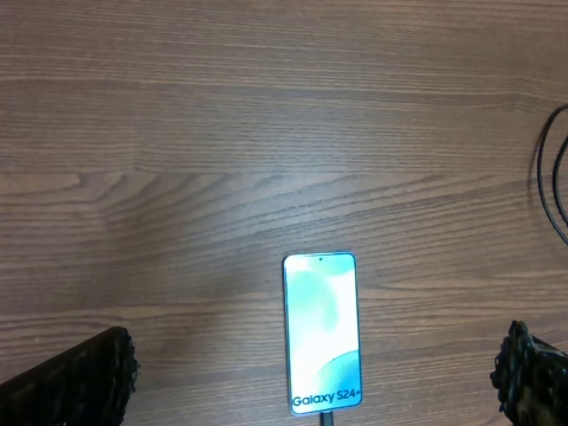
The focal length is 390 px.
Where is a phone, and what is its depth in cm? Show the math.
Location: (326, 383)
Opposite edges: (286, 335), (357, 331)
Apparent span = √((357 − 286)² + (335 − 331)²) = 71 px
Real span ≈ 7.3 cm
Depth = focal length × real span / apparent span = 390 × 7.3 / 71 = 40.1 cm
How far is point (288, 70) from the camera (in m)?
0.407
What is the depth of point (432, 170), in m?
0.442
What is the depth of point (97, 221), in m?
0.352
